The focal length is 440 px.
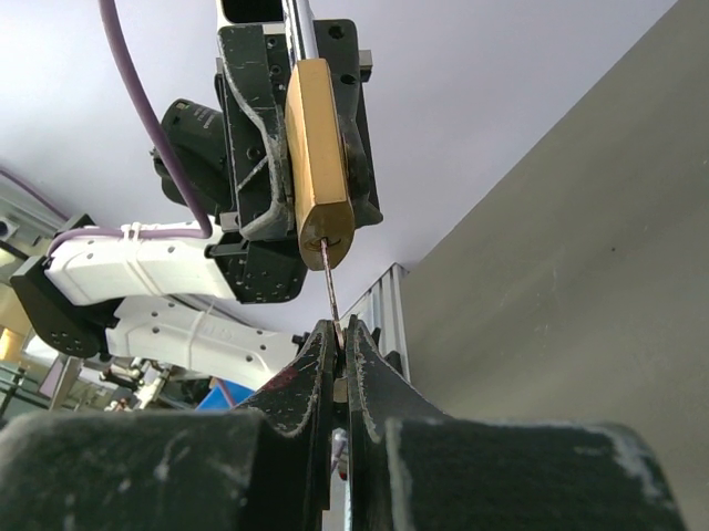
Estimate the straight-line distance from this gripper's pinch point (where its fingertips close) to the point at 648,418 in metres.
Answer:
0.26

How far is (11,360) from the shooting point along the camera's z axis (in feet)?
11.05

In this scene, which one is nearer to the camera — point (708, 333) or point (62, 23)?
point (708, 333)

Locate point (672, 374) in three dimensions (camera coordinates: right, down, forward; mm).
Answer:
(218, 72, 294)

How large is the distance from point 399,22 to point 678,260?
434 mm

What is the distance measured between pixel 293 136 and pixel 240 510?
0.394ft

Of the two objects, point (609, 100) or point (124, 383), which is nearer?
point (609, 100)

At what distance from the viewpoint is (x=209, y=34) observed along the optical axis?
564mm

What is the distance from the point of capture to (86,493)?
30 mm

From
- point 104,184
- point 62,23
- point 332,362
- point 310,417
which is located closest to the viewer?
point 310,417

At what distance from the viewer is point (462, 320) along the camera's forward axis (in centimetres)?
52.8

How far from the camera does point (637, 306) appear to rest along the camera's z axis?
0.34 metres

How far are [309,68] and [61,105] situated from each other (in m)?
0.67

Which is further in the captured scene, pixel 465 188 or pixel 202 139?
pixel 465 188

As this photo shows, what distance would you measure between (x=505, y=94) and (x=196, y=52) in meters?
0.43

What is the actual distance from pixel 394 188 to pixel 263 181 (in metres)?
0.51

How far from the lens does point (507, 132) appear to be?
63.4 centimetres

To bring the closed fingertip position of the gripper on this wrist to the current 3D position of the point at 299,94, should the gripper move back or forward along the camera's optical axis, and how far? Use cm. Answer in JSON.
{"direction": "back", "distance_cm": 3.2}

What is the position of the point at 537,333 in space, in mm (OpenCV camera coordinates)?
(176, 62, 416)

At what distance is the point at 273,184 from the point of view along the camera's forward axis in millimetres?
139

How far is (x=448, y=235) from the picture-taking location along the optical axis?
67.7cm

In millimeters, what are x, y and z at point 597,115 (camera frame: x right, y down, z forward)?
(293, -185, 517)

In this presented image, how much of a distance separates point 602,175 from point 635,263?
5.21 inches

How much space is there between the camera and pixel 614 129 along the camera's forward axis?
47.6 centimetres

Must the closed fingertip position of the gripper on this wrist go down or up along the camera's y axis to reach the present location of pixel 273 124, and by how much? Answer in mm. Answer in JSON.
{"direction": "up", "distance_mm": 72}

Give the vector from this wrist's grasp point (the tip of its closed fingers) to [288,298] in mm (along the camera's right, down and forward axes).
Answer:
(-48, 3, 196)

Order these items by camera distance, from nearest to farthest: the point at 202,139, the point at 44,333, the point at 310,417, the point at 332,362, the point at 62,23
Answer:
the point at 310,417, the point at 332,362, the point at 202,139, the point at 44,333, the point at 62,23
